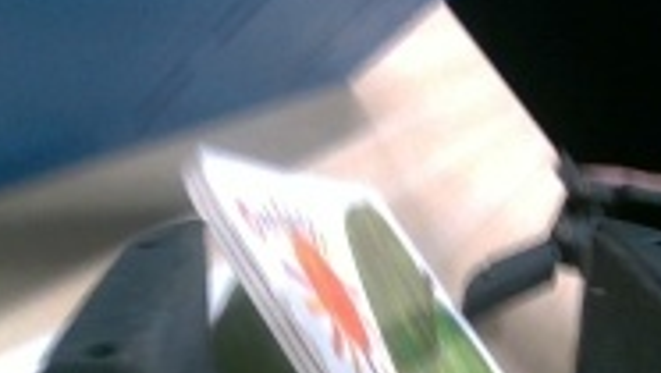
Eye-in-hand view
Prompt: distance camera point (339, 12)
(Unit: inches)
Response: Approx. 9.2 inches.

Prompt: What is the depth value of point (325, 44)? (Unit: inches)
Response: Approx. 10.1 inches.

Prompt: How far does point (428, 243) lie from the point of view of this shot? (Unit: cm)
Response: Approx. 31.4 centimeters.

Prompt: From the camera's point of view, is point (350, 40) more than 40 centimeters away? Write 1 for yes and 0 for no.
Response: 0

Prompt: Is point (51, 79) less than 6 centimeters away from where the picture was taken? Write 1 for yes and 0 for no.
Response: 0

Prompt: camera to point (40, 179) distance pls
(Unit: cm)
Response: Approx. 18.5 centimeters.

